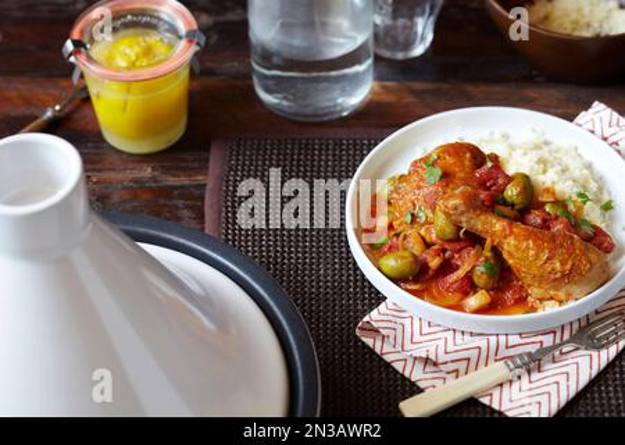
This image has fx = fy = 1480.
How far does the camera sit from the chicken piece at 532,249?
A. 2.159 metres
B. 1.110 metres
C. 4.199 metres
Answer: B
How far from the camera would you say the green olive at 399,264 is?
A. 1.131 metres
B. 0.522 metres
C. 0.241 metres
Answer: A
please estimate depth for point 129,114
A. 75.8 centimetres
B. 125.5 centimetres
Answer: B
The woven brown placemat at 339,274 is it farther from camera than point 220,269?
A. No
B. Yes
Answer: B
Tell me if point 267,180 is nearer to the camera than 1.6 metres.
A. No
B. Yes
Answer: B
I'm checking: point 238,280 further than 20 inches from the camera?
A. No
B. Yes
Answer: B
